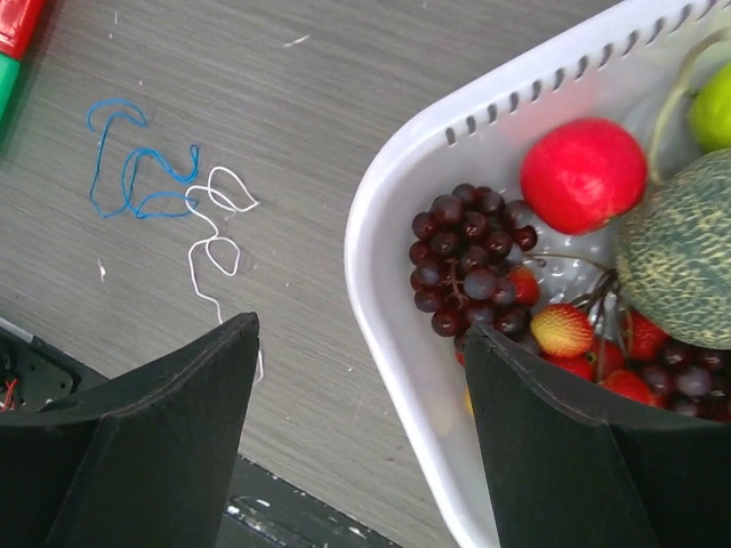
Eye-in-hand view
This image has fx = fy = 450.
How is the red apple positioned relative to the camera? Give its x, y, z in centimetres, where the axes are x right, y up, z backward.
(13.3, 6.5, -28.2)
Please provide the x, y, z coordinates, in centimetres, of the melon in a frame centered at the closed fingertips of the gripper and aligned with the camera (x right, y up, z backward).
(17.7, 2.7, -9.2)
